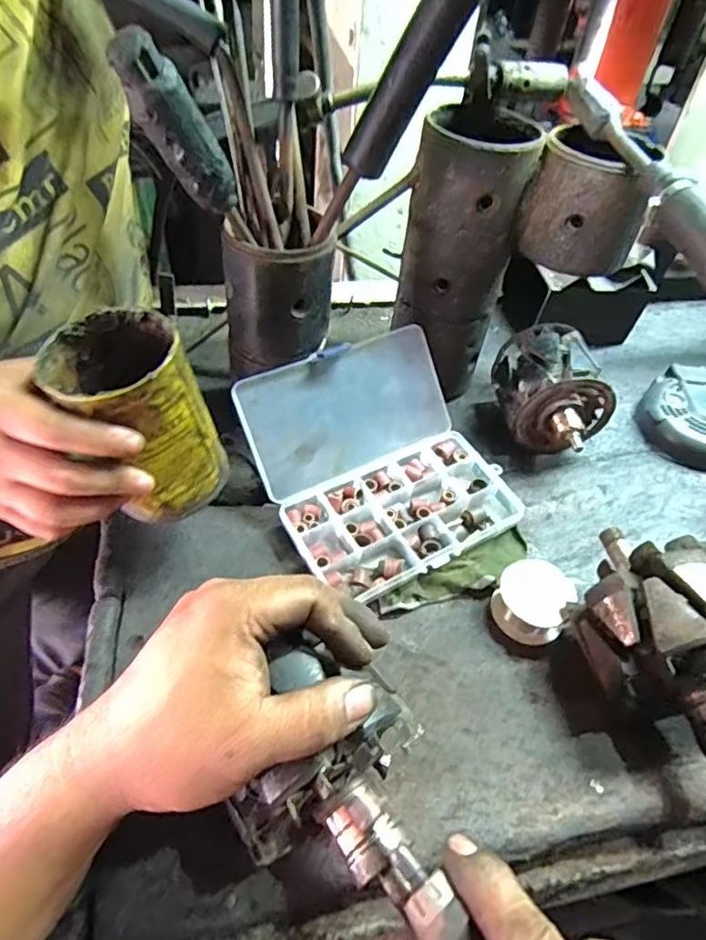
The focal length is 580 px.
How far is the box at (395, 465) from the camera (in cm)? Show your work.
Endpoints: (316, 354), (427, 572)
Actual size ≈ 19.1 cm
Apparent size = √((427 − 316)² + (572 − 354)²) = 245 px
Depth = focal length × actual size ÷ apparent size = 580 × 19.1 ÷ 245 = 45.2 cm
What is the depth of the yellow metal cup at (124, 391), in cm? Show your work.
Endpoints: (75, 321), (211, 502)
Actual size ≈ 13.5 cm
Apparent size = √((211 − 75)² + (502 − 321)²) = 226 px
Depth = focal length × actual size ÷ apparent size = 580 × 13.5 ÷ 226 = 34.6 cm
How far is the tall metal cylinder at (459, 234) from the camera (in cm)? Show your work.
Endpoints: (533, 121), (446, 401)
Actual size ≈ 25.1 cm
Apparent size = √((533 − 446)² + (401 − 121)²) = 293 px
Depth = focal length × actual size ÷ apparent size = 580 × 25.1 ÷ 293 = 49.7 cm
